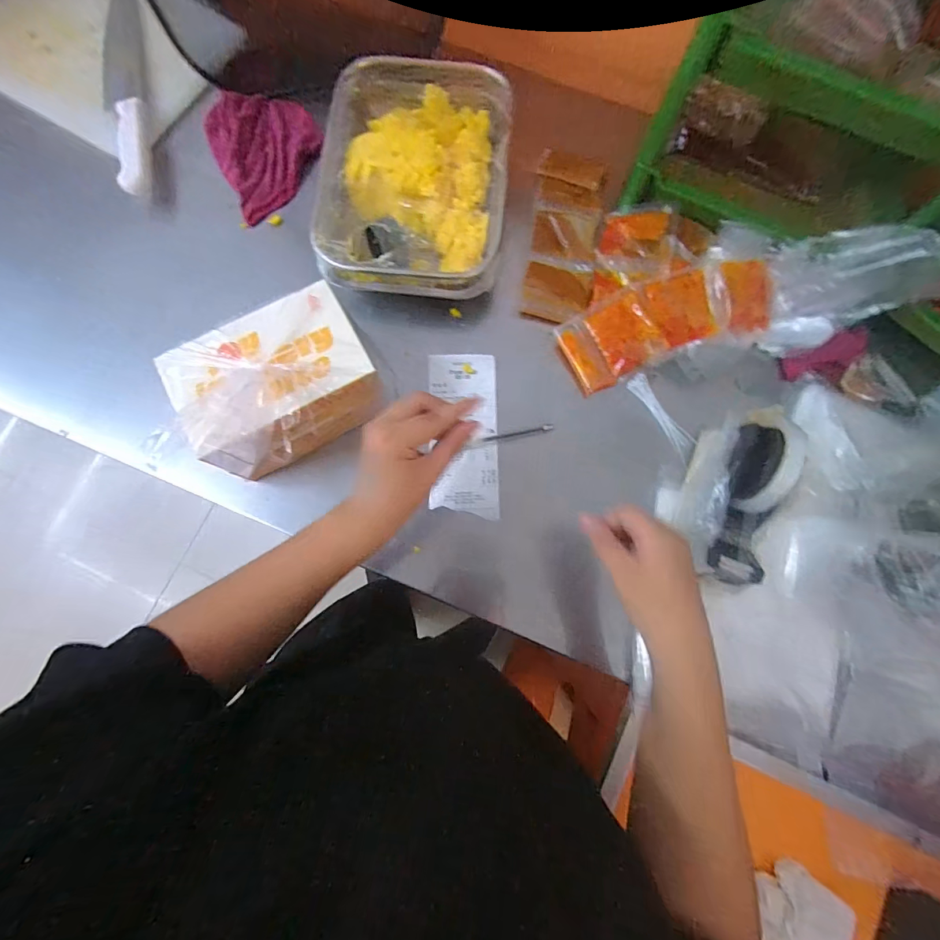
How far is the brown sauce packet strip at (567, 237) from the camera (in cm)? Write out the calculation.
Edges: (575, 155), (553, 324)
Physical span ≈ 21.5 cm
Span in pixels = sqrt((575 - 553)^2 + (324 - 155)^2) = 170 px
Focal length ≈ 430 px
Distance from the camera = focal length * physical span / span in pixels = 430 * 21.5 / 170 = 54.4 cm
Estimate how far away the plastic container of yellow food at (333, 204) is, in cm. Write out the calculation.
Edges: (410, 58), (410, 296)
Physical span ≈ 29.1 cm
Span in pixels = 296 - 58 = 238 px
Distance from the camera = focal length * physical span / span in pixels = 430 * 29.1 / 238 = 52.6 cm
